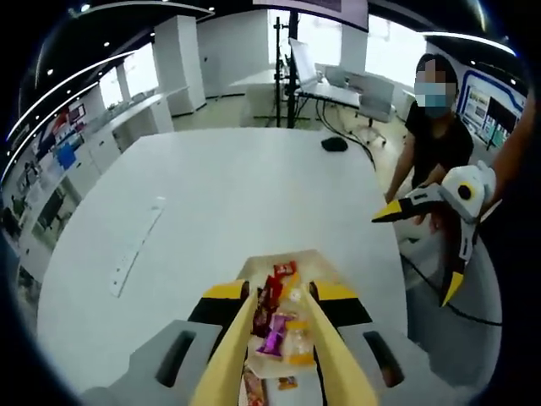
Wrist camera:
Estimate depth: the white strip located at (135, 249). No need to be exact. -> about 31 centimeters
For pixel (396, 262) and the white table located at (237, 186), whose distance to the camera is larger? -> the white table located at (237, 186)
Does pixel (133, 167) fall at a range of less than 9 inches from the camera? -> no
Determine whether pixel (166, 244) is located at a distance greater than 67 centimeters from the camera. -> no
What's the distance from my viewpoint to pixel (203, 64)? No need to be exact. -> about 322 centimeters
